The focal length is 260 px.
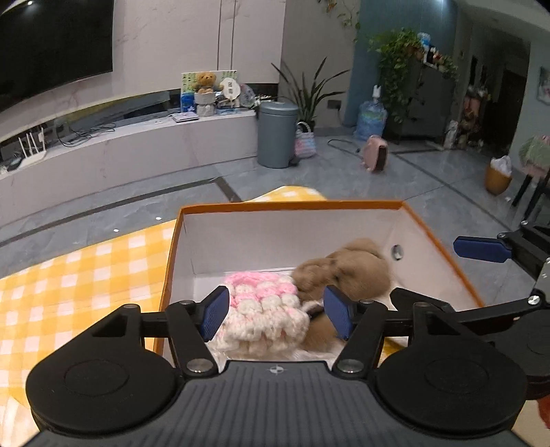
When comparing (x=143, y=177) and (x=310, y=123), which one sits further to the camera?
(x=310, y=123)

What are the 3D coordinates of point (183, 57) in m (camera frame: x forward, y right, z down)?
(1.307, -0.604, -1.133)

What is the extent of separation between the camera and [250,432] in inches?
1.69

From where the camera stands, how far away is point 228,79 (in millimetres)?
1514

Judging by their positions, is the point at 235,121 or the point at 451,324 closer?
the point at 451,324

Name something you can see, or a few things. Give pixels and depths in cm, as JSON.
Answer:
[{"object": "orange-rimmed white box", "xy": [292, 205], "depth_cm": 30.2}, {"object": "long white TV bench", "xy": [137, 144], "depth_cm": 128.2}, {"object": "pink heater", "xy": [376, 158], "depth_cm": 160.7}, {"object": "yellow checked cloth", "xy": [68, 285], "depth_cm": 29.3}, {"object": "grey bin", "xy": [278, 134], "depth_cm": 149.0}]

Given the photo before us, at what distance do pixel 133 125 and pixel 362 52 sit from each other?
2081 millimetres

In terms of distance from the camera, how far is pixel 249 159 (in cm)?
172.9

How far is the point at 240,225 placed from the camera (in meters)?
0.309

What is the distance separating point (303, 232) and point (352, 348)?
0.872 ft

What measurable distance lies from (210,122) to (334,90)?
1275 mm

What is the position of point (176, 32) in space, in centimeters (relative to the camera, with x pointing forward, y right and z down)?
(117.0, -63.1, -126.6)

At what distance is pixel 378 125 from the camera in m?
2.150

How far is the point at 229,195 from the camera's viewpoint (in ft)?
4.378

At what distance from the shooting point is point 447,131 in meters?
2.715

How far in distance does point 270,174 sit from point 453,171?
1.853 metres

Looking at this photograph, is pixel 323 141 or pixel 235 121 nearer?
pixel 235 121

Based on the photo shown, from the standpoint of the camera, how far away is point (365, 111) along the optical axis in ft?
7.015
